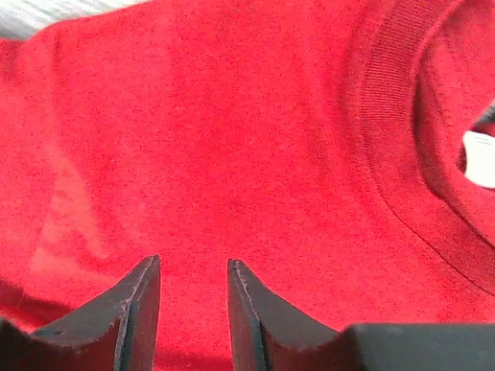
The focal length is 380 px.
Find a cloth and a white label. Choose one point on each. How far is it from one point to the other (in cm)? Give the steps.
Cloth: at (278, 131), depth ≈ 16.5 cm
White label: at (484, 170), depth ≈ 15.4 cm
Difference across the image ≈ 8.5 cm
Depth difference = 16.5 - 15.4 = 1.1 cm
Total distance = √(difference across the image² + depth difference²) = √(8.5² + 1.1²) = 8.6 cm
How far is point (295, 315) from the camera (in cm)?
8.9
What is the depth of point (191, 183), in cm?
17.9
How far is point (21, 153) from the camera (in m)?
0.18
